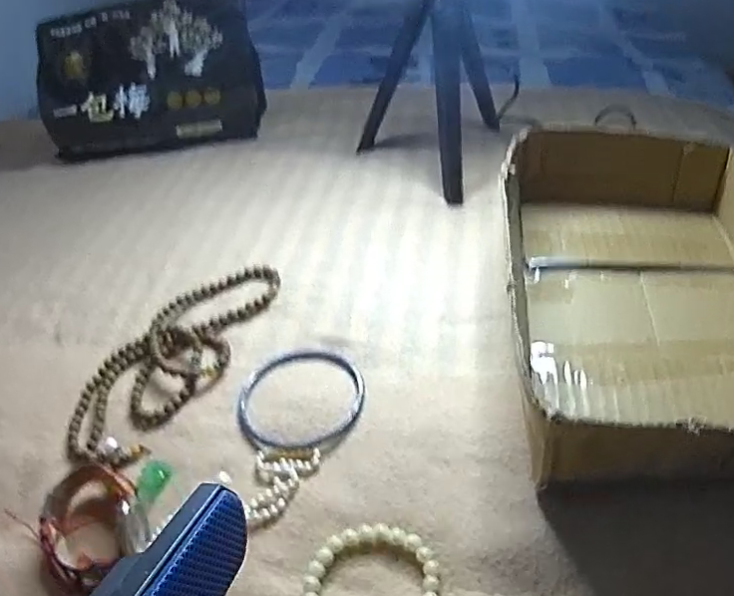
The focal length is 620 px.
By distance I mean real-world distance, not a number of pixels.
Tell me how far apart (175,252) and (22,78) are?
612mm

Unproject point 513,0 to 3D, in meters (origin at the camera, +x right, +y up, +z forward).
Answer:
(0.235, 0.527, 0.970)

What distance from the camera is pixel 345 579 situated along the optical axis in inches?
10.04

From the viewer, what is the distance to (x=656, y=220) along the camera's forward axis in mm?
418

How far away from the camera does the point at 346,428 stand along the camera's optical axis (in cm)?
31.5

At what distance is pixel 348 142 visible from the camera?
0.564m

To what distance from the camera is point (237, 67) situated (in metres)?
0.553

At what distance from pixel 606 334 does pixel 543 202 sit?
0.141 meters

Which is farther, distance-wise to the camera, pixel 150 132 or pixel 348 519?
pixel 150 132

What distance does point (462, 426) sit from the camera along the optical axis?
1.018ft

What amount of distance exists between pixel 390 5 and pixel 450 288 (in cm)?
77.5

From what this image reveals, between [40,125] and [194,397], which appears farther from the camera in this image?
[40,125]

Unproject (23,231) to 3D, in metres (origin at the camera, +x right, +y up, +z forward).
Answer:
(-0.329, 0.062, 0.514)

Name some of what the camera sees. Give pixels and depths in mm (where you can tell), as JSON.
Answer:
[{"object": "pearl string", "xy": [277, 490]}, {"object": "open cardboard box", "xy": [695, 445], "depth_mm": 220}, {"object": "tripod", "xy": [440, 86], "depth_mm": 456}, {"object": "black printed bag", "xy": [146, 86], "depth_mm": 560}, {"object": "pale bead bracelet", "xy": [317, 585]}, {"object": "thin metal bangle", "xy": [243, 401]}]

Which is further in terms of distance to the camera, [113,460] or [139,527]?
[113,460]

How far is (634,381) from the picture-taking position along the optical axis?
30.6 centimetres

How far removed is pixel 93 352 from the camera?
384mm

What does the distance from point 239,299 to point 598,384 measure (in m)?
0.235
